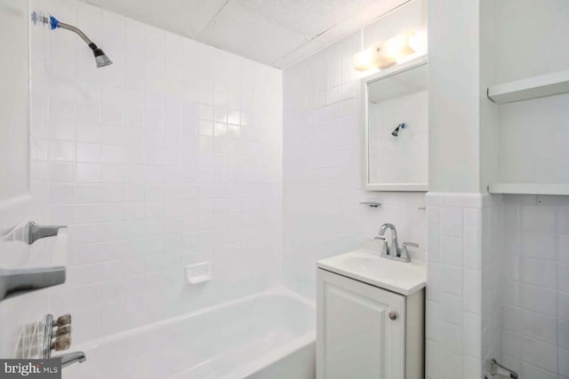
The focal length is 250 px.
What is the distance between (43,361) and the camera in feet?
1.40

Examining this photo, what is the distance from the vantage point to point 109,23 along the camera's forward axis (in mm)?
1610

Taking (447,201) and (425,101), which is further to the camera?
(425,101)

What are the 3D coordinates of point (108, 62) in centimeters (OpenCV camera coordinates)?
(-102, -74, 146)

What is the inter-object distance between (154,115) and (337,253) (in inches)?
66.2

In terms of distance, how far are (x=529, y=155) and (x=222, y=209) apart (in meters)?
1.88

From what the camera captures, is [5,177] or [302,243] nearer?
[5,177]

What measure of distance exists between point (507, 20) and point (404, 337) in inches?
57.3

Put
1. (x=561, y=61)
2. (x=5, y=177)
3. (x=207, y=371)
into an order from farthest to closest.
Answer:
(x=207, y=371), (x=561, y=61), (x=5, y=177)

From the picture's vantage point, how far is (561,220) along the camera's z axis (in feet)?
3.39

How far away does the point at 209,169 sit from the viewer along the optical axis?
79.4 inches

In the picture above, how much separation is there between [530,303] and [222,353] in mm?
1919

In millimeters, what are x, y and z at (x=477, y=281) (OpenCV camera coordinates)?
(769, 368, 1002)

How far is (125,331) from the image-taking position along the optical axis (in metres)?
1.67

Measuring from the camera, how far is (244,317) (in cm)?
212

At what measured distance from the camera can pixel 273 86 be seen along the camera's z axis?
2365 millimetres

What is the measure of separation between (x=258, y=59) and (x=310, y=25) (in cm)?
64

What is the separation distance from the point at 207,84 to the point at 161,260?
138 centimetres

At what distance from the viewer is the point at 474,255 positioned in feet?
3.33

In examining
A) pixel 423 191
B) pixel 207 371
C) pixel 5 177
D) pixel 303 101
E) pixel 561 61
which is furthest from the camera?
pixel 303 101

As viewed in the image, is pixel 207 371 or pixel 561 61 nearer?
pixel 561 61

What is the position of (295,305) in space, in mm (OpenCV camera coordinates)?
(96, 1006, 2176)

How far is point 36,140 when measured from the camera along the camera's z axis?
4.25 ft
